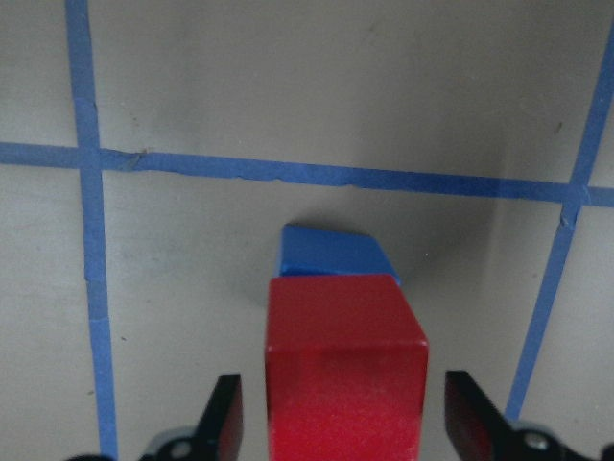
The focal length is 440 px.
[request] Need depth of point x=168, y=70 from the camera. A rough figure will do. Use a full sentence.
[reply] Point x=168, y=70 sits 19 centimeters from the camera.
[request] Need depth of point x=30, y=260 from the camera. A rough figure will do. Use a full sentence.
[reply] Point x=30, y=260 sits 22 centimeters from the camera.
[request] Need depth of point x=560, y=111 from the camera. A rough figure will do. Use a full sentence.
[reply] Point x=560, y=111 sits 21 centimeters from the camera.
[request] Need depth of point x=267, y=225 from the camera. A rough figure will do. Use a full sentence.
[reply] Point x=267, y=225 sits 22 centimeters from the camera.
[request] Need depth of point x=195, y=192 from the camera. A rough figure will do. Use a full sentence.
[reply] Point x=195, y=192 sits 21 centimeters from the camera.
[request] Need depth of point x=450, y=111 from the camera. A rough figure will do. Use a full sentence.
[reply] Point x=450, y=111 sits 21 centimeters from the camera.
[request] How far does the camera sit from point x=268, y=54? A rough figure will do. Use a full sentence.
[reply] From the viewpoint of this photo, point x=268, y=54 is 20 centimeters away.
[request] Say how far point x=560, y=111 is from point x=268, y=54. A rough figure will do. Use a full sentence.
[reply] A string stretched from point x=560, y=111 to point x=268, y=54 would measure 14 centimeters.
